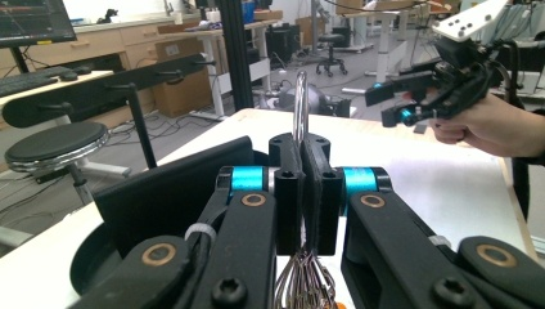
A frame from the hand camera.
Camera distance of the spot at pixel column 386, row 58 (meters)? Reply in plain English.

Maybe 2.46 m.

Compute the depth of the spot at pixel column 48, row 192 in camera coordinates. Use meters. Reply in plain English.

The spot at pixel column 48, row 192 sits about 1.68 m away.

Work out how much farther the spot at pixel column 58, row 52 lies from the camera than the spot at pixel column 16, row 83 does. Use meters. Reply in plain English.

Estimated 0.72 m.

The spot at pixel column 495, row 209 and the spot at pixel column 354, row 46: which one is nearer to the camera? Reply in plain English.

The spot at pixel column 495, row 209, by the look of it.

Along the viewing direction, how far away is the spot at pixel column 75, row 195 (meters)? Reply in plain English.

Somewhere near 1.62 m.

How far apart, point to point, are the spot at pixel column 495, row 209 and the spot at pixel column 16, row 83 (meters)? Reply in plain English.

Straight line: 1.81 m.

